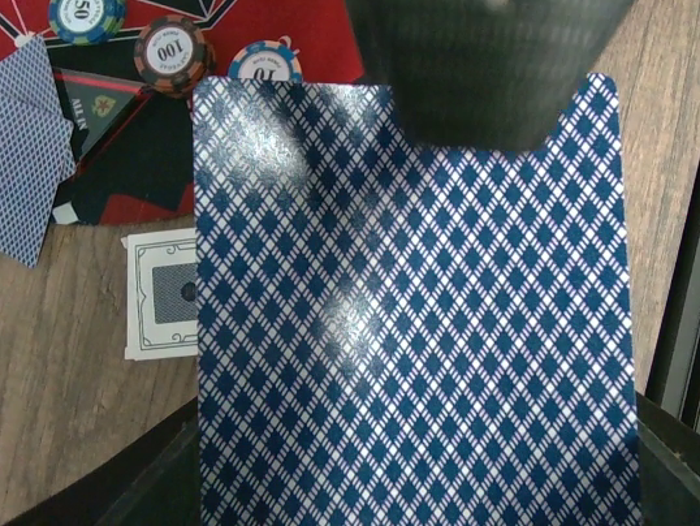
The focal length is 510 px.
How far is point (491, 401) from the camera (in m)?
0.07
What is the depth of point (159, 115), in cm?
28.6
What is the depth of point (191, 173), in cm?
28.1
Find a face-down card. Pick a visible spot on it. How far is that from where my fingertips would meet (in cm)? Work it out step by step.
Where the fingertips would meet: at (419, 403), depth ≈ 9.5 cm
Face-down card: at (27, 149), depth ≈ 28.0 cm
Ahead = object depth − fingertip depth = 28.0 − 9.5 = 18.5 cm
Right of the fingertips ≈ -21.7 cm
Down from the fingertips ≈ -7.3 cm
Straight-line distance = √(ahead² + right² + down²) = √(18.5² + (-21.7)² + (-7.3)²) = 29.4 cm
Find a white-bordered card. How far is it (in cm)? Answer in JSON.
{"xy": [164, 311], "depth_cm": 25.6}
